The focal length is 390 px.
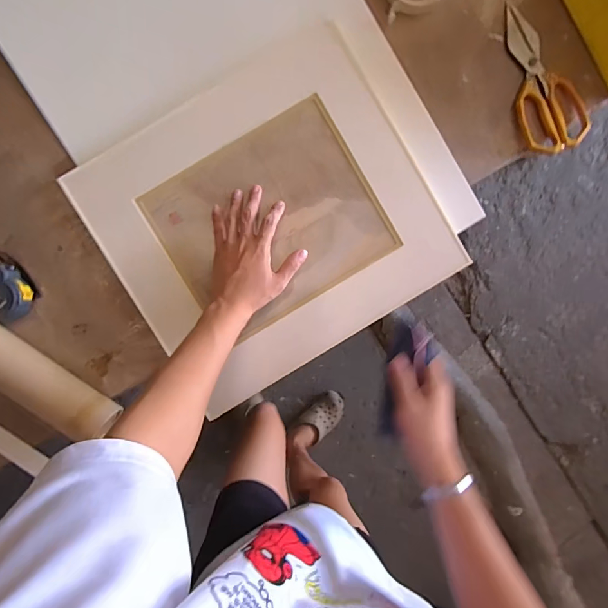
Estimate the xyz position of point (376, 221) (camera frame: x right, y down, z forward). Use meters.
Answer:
(0.103, -0.115, 0.554)

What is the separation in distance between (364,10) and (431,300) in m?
0.929

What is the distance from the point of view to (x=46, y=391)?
525 millimetres

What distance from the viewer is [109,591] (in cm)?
23.9

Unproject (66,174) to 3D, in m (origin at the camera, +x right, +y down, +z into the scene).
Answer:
(-0.324, -0.175, 0.548)

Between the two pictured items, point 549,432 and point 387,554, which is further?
point 549,432

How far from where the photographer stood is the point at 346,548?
513mm

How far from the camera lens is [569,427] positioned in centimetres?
133.5

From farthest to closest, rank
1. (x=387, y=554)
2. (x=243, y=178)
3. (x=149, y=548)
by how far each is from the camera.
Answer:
(x=387, y=554)
(x=243, y=178)
(x=149, y=548)

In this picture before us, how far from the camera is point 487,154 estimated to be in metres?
0.574

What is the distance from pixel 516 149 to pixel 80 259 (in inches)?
25.51

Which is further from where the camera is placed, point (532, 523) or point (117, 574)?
point (532, 523)

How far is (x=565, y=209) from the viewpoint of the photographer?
1355 millimetres

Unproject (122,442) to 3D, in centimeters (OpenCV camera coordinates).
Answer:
(-15.4, 11.9, 33.3)

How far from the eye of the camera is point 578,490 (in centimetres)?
134.1

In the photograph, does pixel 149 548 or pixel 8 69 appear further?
pixel 8 69

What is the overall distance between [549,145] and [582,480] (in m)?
1.324

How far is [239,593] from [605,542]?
167.4 cm

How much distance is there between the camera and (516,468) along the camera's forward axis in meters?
1.324

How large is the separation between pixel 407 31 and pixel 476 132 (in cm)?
17.3

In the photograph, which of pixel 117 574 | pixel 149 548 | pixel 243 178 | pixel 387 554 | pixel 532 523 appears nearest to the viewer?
pixel 117 574

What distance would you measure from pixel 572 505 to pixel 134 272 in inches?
63.35

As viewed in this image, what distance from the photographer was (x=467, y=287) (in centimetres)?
134.5
